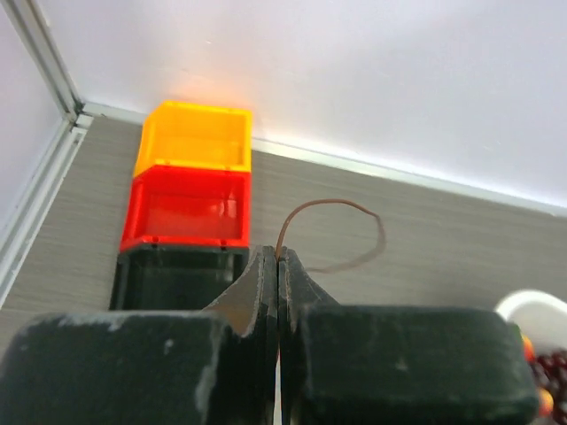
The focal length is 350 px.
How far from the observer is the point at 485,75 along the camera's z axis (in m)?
0.491

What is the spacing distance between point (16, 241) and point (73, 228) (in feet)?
0.261

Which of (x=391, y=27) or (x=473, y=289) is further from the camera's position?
(x=473, y=289)

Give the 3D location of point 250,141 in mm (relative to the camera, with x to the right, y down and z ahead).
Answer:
(-54, -116, 552)

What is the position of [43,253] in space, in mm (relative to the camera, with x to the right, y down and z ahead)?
(-344, 56, 493)

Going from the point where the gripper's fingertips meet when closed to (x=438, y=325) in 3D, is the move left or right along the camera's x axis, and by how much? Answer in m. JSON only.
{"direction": "right", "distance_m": 0.019}

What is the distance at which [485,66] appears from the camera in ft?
1.570

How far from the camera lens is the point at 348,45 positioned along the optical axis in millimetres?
475

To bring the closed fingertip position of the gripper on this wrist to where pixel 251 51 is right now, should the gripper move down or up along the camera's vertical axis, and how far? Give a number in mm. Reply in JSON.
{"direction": "up", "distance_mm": 254}

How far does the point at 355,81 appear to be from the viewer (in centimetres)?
52.7

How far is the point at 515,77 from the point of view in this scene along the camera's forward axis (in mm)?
487

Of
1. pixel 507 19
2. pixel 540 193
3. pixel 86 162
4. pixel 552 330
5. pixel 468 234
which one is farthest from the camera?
pixel 540 193

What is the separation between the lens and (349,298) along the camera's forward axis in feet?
1.810

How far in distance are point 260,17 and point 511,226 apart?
0.605 metres

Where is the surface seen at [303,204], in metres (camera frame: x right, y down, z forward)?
(0.033, -0.016, 0.612)

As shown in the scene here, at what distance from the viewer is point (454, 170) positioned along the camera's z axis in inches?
26.82

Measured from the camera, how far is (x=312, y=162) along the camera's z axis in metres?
0.657

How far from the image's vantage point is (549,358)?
495 mm

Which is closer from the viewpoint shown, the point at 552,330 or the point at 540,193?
the point at 552,330

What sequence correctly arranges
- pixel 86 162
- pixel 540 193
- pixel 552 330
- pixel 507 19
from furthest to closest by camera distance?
1. pixel 540 193
2. pixel 86 162
3. pixel 552 330
4. pixel 507 19

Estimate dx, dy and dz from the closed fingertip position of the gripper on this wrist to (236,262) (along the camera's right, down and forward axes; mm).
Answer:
(-64, 49, 341)

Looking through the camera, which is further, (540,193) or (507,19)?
(540,193)

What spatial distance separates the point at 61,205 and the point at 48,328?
1.931 feet

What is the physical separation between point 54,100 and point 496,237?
839mm

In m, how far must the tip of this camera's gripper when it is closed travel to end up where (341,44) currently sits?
0.420

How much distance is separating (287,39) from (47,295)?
1.580 feet

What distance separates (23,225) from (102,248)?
0.413ft
